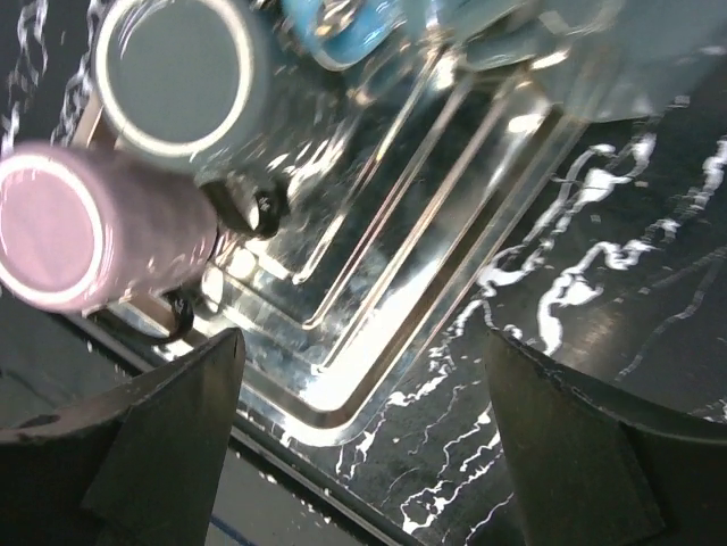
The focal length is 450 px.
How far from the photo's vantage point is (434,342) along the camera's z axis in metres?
0.279

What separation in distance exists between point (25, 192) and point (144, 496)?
19.3 cm

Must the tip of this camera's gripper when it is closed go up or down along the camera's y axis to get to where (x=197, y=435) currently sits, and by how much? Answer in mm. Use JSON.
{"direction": "down", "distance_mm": 19}

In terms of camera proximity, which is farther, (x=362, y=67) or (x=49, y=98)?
(x=49, y=98)

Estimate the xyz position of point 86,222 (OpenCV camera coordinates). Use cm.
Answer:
(-13.1, -2.6, 20.5)

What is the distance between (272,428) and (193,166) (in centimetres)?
19.4

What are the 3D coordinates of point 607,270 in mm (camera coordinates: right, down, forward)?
(138, -4, 254)

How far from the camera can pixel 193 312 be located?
11.87 inches

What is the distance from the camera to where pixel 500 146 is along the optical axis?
25.1 centimetres

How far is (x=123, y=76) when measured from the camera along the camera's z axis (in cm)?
18.8

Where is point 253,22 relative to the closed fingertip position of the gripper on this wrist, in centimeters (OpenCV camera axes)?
(-4.4, -12.2, 2.9)

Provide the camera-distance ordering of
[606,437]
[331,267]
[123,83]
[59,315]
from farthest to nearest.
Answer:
[59,315] → [331,267] → [123,83] → [606,437]

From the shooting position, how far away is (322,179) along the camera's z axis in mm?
271

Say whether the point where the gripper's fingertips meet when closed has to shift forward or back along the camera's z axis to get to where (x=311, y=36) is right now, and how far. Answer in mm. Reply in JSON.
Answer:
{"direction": "forward", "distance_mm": 37}

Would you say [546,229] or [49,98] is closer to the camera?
[546,229]

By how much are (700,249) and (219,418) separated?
262 mm

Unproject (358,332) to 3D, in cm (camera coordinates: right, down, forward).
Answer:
(-0.6, 3.5, 28.5)

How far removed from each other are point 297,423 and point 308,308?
0.258 feet

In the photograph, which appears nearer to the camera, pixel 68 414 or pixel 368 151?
pixel 68 414

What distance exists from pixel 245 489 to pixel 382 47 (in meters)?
0.309

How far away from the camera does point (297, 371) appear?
29.8cm

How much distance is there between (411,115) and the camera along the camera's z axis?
0.839 ft

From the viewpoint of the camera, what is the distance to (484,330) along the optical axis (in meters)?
0.273

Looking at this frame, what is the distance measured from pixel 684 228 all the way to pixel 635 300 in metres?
0.047

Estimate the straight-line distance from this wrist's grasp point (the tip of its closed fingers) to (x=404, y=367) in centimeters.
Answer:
14.1

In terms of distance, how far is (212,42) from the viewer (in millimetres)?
180

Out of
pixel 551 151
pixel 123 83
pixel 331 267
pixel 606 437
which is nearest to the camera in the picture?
pixel 606 437
